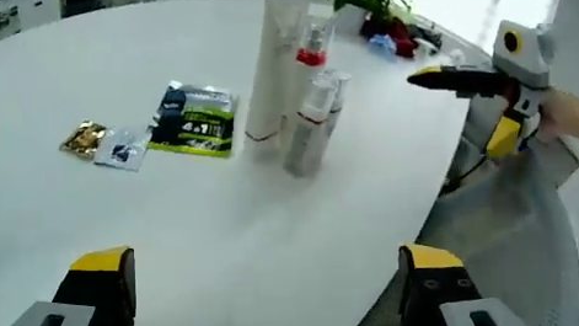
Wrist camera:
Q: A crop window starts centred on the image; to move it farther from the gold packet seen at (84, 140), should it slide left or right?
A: right
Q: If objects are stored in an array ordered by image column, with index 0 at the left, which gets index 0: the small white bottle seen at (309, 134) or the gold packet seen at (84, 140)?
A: the gold packet
